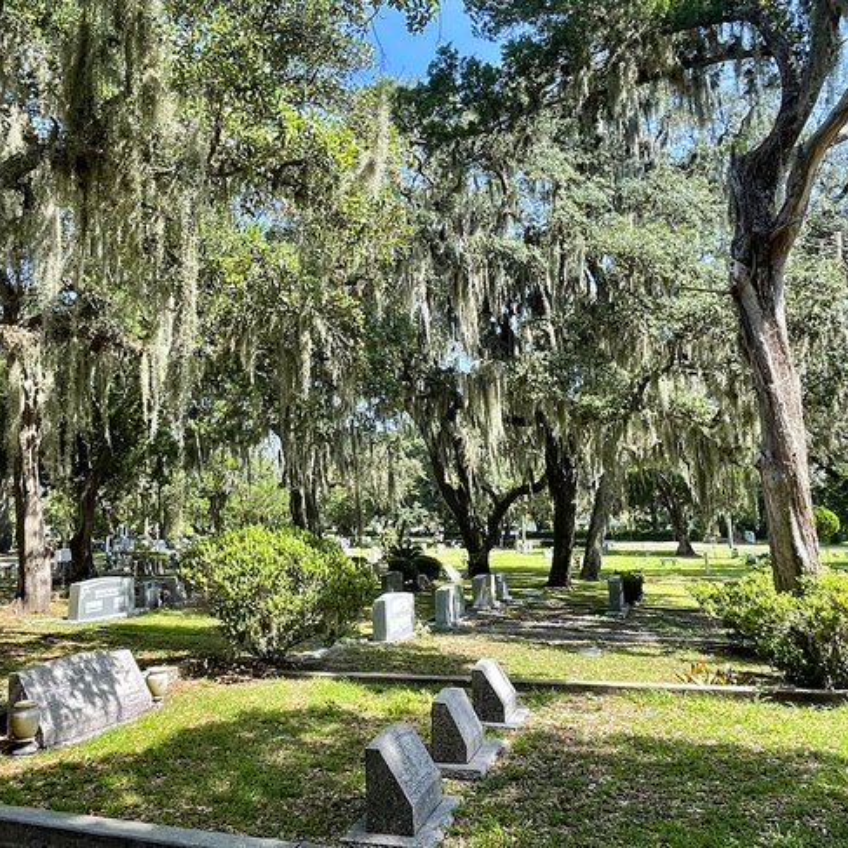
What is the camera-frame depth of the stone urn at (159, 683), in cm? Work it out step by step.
Edges: (157, 667), (158, 703)
True span across the view ~ 35.6 cm
Span in pixels = sqrt((158 - 157)**2 + (703 - 667)**2) = 36 px
Focal length ~ 760 px
Distance = focal length * true span / span in pixels = 760 * 35.6 / 36 = 751.6 cm
